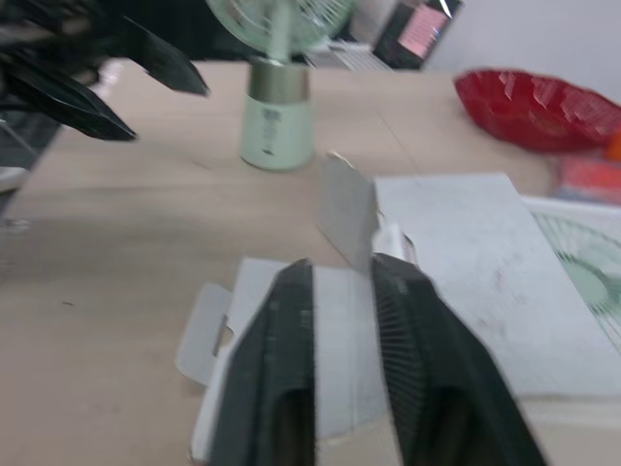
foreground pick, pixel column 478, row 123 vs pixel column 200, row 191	pixel column 200, row 191
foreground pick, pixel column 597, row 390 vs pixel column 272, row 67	pixel column 597, row 390
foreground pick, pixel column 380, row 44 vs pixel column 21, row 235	pixel column 21, row 235
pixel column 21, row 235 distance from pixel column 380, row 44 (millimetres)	1057
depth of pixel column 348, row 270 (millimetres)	291
